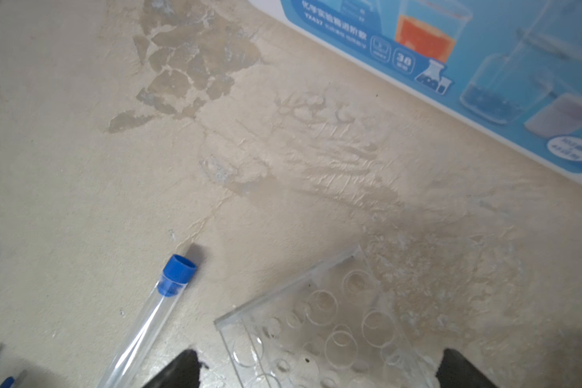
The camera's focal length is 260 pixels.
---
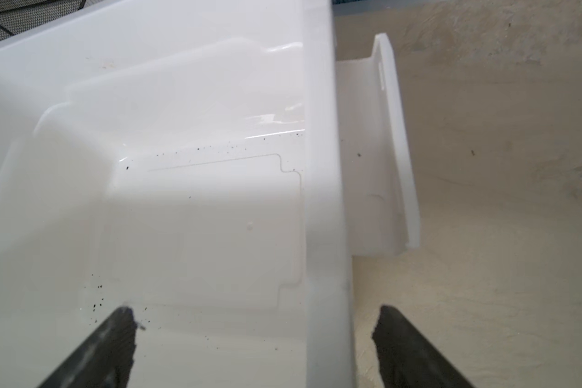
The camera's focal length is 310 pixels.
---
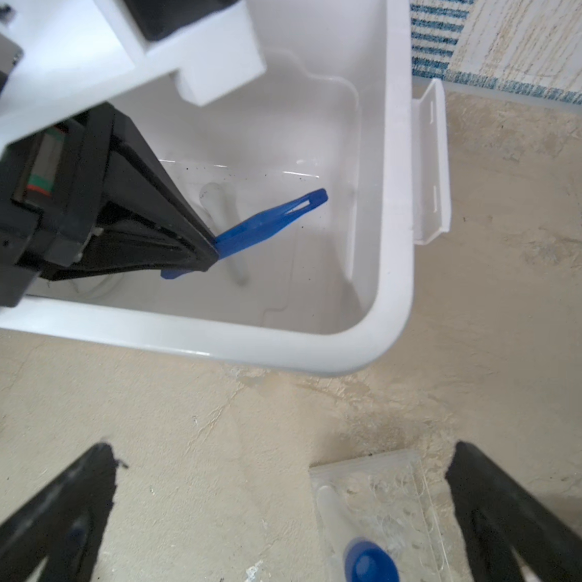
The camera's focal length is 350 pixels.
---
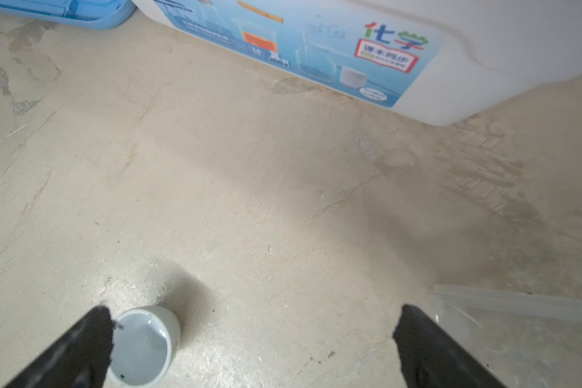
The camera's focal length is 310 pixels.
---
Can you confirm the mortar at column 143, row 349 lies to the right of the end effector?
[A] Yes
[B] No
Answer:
[B] No
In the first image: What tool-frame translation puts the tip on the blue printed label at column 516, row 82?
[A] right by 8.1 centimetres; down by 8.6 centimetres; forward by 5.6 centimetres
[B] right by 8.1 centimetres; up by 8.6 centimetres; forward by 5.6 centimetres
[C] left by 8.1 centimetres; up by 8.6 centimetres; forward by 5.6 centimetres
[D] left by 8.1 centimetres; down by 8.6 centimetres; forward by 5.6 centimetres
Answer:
[B] right by 8.1 centimetres; up by 8.6 centimetres; forward by 5.6 centimetres
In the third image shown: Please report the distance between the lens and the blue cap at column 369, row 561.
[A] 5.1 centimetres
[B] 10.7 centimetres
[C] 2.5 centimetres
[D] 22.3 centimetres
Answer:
[B] 10.7 centimetres
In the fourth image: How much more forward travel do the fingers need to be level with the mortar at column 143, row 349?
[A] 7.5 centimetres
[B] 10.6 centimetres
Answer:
[A] 7.5 centimetres
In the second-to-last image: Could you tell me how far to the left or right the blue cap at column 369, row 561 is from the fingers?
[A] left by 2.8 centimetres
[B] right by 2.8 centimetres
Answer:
[B] right by 2.8 centimetres
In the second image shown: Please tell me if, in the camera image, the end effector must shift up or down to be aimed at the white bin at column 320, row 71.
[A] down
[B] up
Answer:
[B] up
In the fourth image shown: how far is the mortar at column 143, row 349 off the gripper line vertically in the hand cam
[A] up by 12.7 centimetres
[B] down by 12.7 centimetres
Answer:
[B] down by 12.7 centimetres
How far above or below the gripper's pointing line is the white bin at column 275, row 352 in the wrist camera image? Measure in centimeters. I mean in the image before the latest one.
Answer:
Up by 0.8 centimetres.
